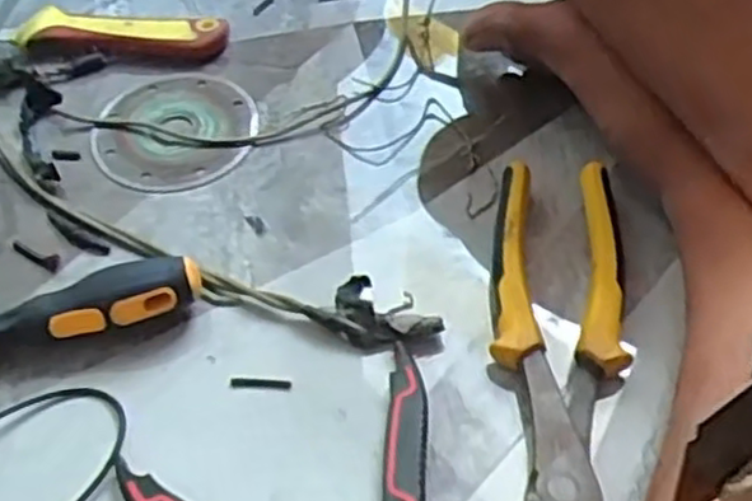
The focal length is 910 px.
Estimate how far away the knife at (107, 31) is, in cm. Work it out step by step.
Edges: (18, 27), (227, 42)
Real span across the line of sight ≈ 12.9 cm
Apparent span = √((227 − 18)² + (42 − 27)²) = 210 px
Depth = focal length × real span / apparent span = 910 × 12.9 / 210 = 55.9 cm
